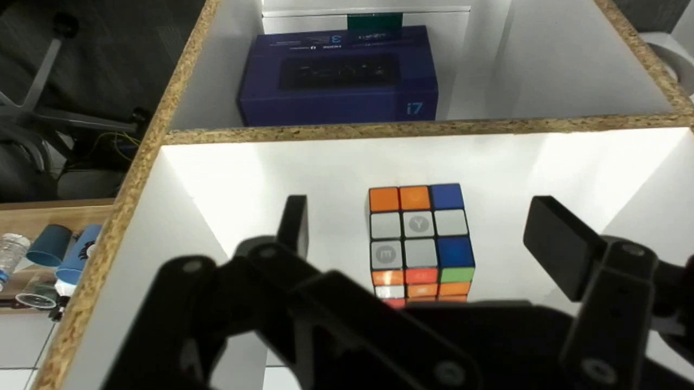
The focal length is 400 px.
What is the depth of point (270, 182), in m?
0.244
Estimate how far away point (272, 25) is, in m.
0.403
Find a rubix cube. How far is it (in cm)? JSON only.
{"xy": [423, 259], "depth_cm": 21.1}
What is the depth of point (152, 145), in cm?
22.0
